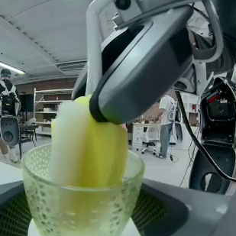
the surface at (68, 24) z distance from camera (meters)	1.93
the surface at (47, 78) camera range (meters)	3.97
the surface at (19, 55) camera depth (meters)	2.53
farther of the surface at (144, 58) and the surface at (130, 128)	surface at (130, 128)
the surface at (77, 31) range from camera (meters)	2.24
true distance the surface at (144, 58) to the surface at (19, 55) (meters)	4.38
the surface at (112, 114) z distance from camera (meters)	0.07
